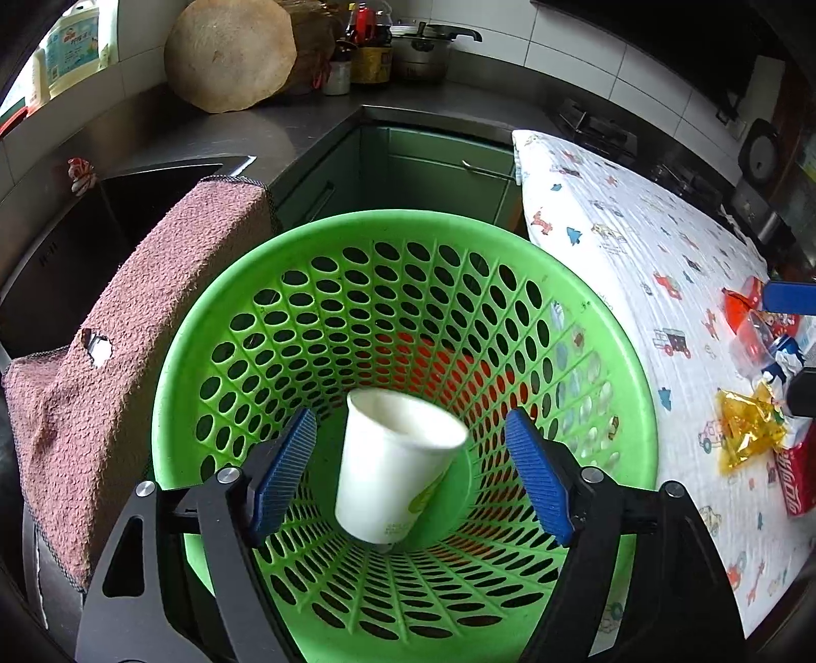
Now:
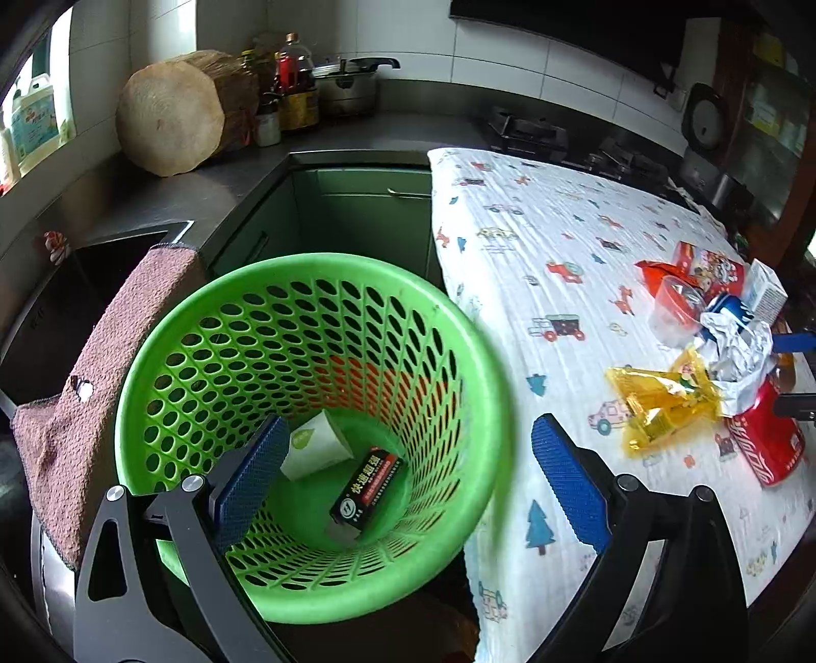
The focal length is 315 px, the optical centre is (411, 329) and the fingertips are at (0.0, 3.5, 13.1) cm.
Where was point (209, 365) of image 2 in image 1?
[281, 332]
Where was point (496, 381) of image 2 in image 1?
[647, 392]
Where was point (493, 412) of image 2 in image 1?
[649, 426]
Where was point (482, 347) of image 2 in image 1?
[632, 353]
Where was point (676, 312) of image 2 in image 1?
[750, 344]
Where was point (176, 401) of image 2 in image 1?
[235, 376]
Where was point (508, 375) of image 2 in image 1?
[649, 386]
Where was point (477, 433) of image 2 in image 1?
[630, 447]
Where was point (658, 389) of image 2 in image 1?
[754, 416]
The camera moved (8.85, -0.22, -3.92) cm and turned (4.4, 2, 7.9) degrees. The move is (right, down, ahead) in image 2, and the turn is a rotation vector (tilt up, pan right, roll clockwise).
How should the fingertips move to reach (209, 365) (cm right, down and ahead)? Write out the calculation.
Same point in image 1: (281, 332)
Lens distortion: too large to triangulate
Depth ≈ 24.9 cm
Right of the camera ≈ -18.8 cm
Down from the camera ≈ 3.3 cm
Offset = (right, down, depth) - fingertips = (-18.8, 3.3, 24.9) - (0.0, 3.5, 13.1) = (-18.8, -0.2, 11.8) cm
Between the fingers? no
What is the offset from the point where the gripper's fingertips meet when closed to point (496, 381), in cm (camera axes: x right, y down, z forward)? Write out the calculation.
Same point in image 1: (647, 392)
Lens distortion: too large to triangulate
Depth ≈ 18.6 cm
Right of the camera ≈ 5.2 cm
Down from the camera ≈ 3.2 cm
Offset = (right, down, depth) - fingertips = (5.2, 3.2, 18.6) - (0.0, 3.5, 13.1) = (5.2, -0.3, 5.5) cm
Between the fingers? no
